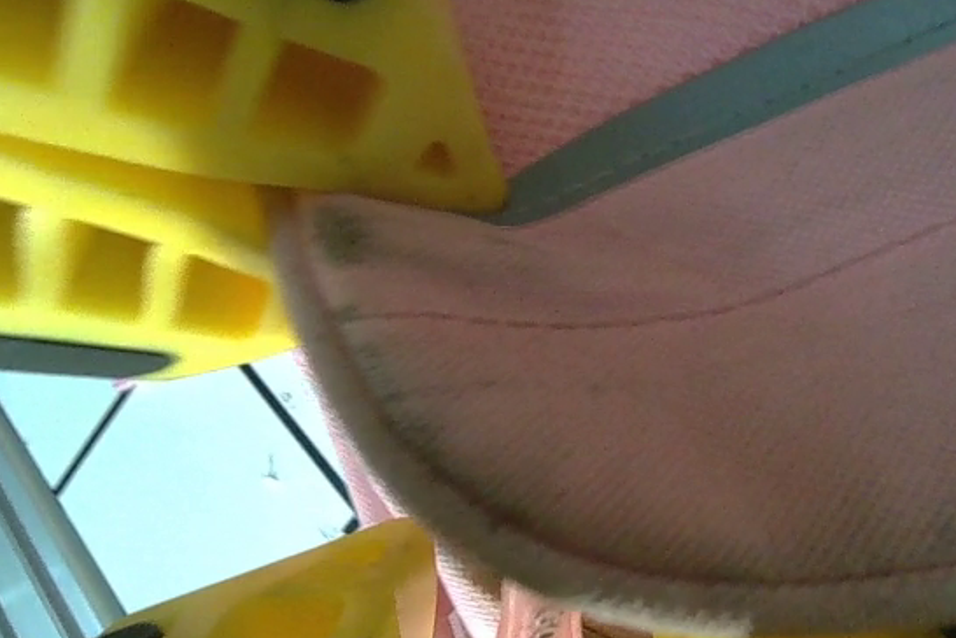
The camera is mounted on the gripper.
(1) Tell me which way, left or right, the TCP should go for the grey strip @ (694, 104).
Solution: right
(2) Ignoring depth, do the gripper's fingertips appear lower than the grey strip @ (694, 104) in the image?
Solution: yes
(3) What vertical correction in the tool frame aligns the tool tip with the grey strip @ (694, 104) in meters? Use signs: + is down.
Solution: -0.06
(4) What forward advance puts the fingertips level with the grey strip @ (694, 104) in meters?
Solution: 0.02
